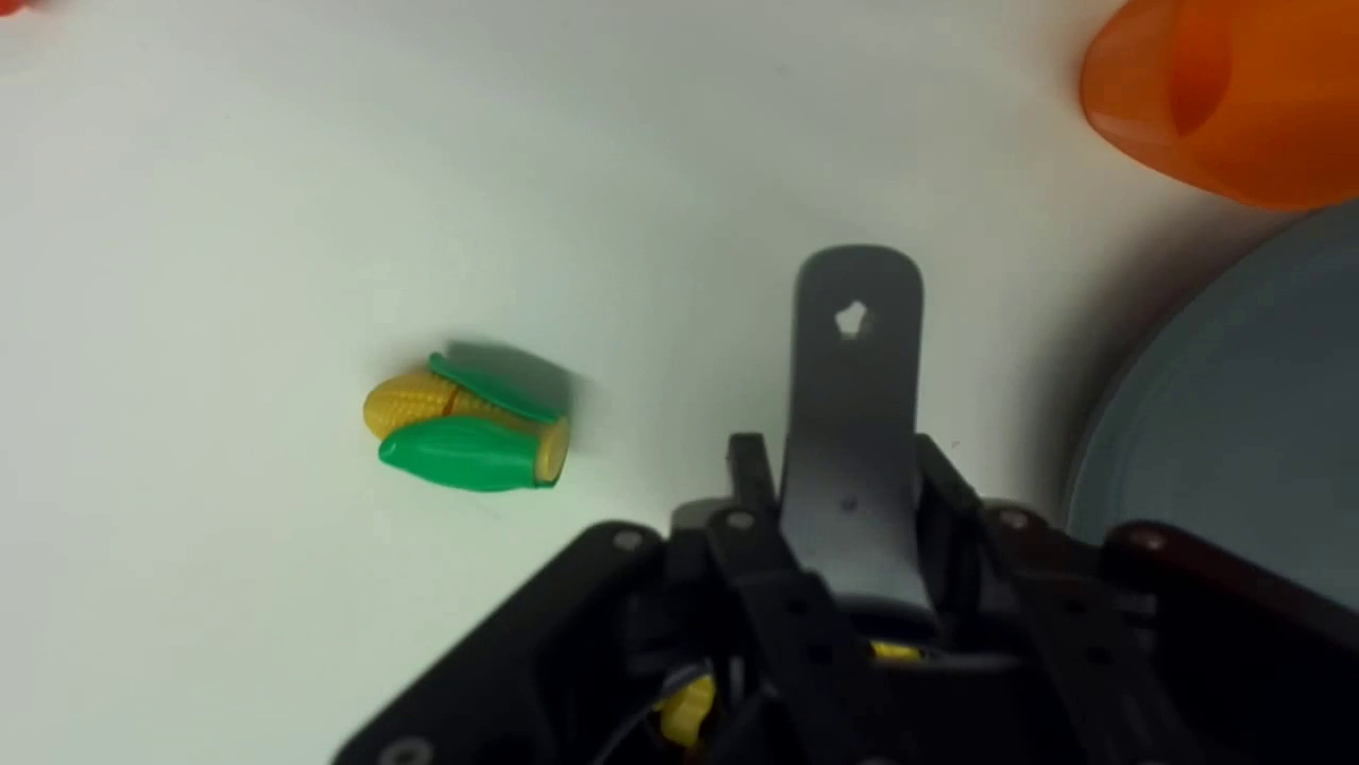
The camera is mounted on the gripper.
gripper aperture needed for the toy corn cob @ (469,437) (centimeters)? 4.3 cm
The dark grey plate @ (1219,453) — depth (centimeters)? 30.3 cm
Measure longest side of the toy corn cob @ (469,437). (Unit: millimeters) 78 mm
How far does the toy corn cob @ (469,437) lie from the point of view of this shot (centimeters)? 28.1 cm
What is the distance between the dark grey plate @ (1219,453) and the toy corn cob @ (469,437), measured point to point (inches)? 11.3 in
